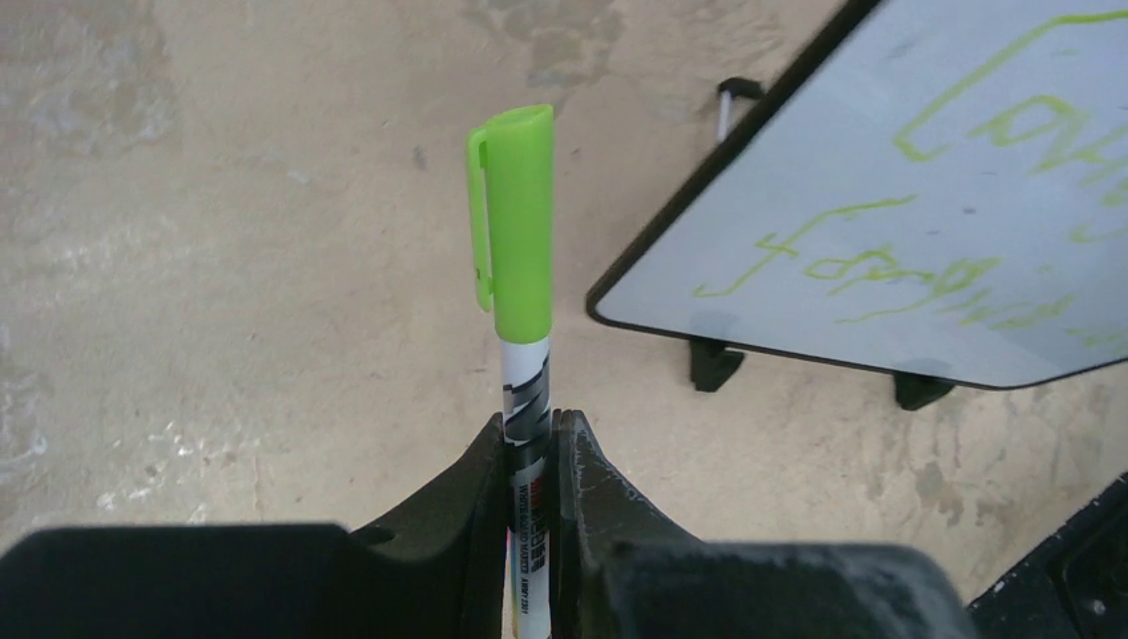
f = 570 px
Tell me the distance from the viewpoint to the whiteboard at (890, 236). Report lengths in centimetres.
20 cm.
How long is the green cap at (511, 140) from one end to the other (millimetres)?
42 mm.
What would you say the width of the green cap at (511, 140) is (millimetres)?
14 mm.
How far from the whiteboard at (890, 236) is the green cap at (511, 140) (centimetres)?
16 cm.
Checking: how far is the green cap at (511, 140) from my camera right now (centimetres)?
9 cm.
